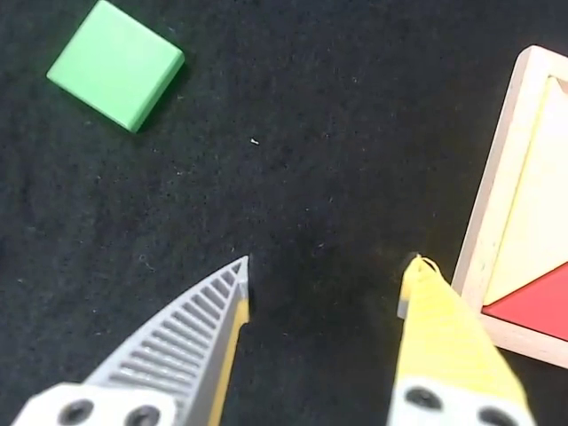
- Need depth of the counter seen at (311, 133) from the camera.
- 0.162 m
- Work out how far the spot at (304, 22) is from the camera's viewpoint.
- 0.165 m
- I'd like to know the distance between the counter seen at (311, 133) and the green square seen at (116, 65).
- 0.077 m
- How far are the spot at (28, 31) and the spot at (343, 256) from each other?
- 0.150 m
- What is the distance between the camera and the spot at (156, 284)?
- 0.153 m
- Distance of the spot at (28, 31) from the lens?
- 0.156 m
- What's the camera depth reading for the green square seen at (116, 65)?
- 0.150 m
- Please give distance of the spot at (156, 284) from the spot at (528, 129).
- 0.160 m
